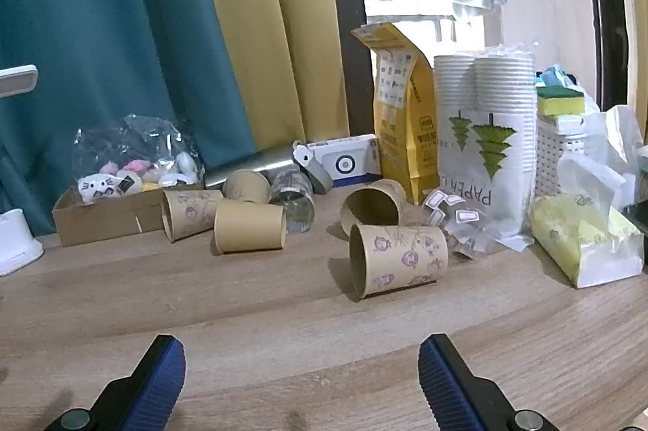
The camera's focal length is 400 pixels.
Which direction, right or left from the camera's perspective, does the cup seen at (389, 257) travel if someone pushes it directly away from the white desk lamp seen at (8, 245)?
Right.
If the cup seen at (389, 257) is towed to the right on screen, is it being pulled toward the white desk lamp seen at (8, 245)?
No.
